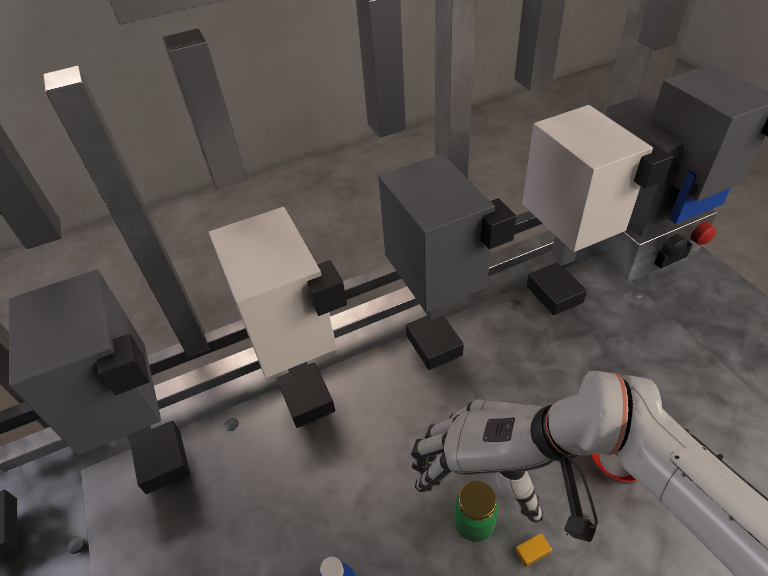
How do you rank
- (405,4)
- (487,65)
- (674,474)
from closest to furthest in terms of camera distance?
(674,474)
(405,4)
(487,65)

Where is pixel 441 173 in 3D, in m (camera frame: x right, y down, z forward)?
(0.092, -0.183, 0.907)

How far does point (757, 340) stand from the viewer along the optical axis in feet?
3.822

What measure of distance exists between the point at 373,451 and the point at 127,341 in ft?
1.643

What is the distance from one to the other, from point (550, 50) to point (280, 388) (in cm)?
78.3

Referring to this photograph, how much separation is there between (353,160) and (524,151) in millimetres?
949

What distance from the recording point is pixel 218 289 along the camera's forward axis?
2.557 meters

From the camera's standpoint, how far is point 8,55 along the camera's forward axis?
7.563ft

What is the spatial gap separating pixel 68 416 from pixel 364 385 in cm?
54.5

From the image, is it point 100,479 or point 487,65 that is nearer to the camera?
point 100,479

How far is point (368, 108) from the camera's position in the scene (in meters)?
0.948

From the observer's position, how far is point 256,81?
281.9 centimetres

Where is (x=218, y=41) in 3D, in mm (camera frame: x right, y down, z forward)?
(-765, -1139, 2619)

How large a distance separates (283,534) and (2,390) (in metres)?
1.229

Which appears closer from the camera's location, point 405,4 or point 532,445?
point 532,445

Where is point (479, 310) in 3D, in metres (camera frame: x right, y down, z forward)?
(0.212, 0.050, 1.256)

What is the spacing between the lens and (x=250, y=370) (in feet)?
3.750

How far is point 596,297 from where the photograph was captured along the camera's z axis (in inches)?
49.59

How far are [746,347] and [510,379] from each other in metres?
0.491

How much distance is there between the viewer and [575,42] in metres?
3.532

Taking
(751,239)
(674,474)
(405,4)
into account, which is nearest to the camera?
(674,474)

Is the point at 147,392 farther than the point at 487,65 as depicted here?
No

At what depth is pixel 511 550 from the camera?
2.987 ft
